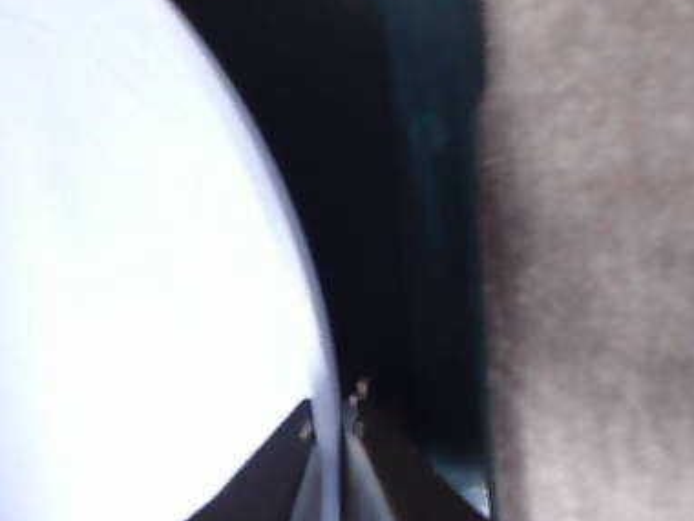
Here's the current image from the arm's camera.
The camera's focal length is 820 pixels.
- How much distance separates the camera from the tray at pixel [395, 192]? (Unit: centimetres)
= 13.5
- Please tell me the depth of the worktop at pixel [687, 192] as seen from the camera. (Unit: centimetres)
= 11.9
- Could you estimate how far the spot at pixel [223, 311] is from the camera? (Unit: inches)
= 5.9
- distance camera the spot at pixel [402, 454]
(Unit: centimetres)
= 10.9
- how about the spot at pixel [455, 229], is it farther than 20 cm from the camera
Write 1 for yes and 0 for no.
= 0
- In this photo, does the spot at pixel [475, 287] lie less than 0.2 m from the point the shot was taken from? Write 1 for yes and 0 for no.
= 1
